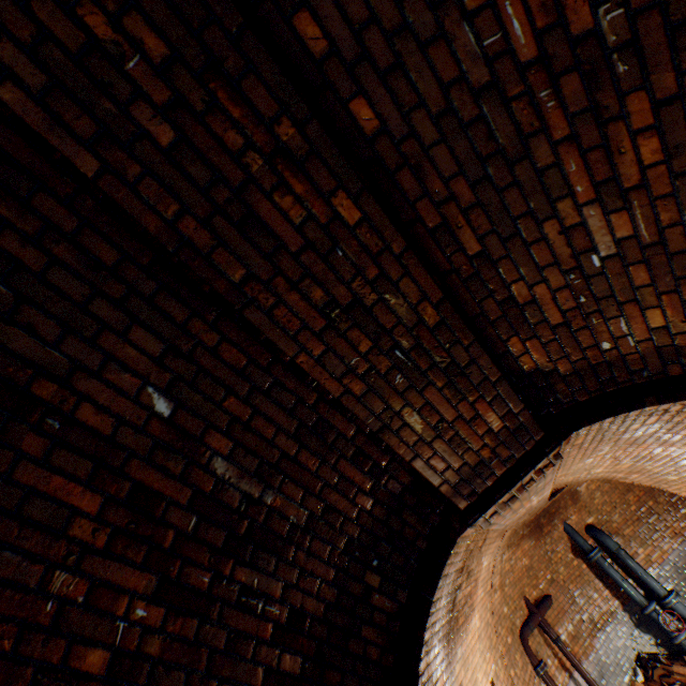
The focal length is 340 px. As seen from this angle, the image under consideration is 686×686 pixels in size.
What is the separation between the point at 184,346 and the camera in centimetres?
159

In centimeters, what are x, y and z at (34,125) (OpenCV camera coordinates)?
(-105, -74, 117)

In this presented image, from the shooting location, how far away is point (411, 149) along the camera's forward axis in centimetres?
158

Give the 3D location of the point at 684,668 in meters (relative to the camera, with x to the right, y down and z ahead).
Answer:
(7.12, 6.79, 7.16)

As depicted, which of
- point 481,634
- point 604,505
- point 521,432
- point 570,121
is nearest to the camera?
point 570,121

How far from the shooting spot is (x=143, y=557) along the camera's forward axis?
149 centimetres

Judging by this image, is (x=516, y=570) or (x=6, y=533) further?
(x=516, y=570)

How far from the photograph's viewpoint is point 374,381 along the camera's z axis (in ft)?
6.22

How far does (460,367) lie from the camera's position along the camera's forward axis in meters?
2.03

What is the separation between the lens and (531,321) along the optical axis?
6.87 feet

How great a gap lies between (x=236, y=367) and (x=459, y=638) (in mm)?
4106

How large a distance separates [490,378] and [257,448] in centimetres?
144

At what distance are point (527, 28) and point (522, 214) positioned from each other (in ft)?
2.40

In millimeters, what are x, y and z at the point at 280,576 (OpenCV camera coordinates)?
(-343, 1274, 1874)

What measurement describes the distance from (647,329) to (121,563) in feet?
9.98

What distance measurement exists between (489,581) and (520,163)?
22.9 ft

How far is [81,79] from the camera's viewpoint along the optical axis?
117 cm

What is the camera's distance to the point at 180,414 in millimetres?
1606

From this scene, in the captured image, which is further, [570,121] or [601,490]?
[601,490]

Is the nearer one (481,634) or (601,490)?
(481,634)

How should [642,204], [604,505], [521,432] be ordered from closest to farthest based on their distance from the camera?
[642,204], [521,432], [604,505]

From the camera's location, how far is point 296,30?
1.34 meters

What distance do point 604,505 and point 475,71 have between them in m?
11.7
